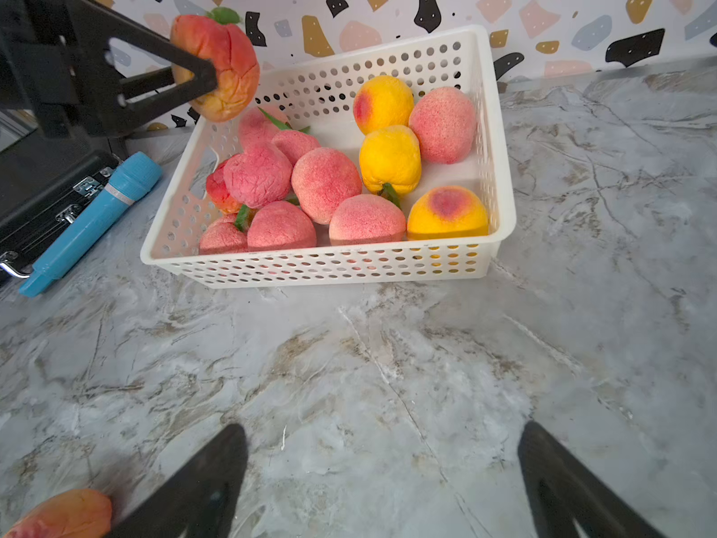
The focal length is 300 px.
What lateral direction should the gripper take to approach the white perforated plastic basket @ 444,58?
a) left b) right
b) right
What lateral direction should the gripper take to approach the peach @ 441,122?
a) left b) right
b) right
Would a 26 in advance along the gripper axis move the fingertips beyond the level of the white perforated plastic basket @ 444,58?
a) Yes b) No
a) Yes
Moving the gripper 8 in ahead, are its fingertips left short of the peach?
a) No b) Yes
b) Yes
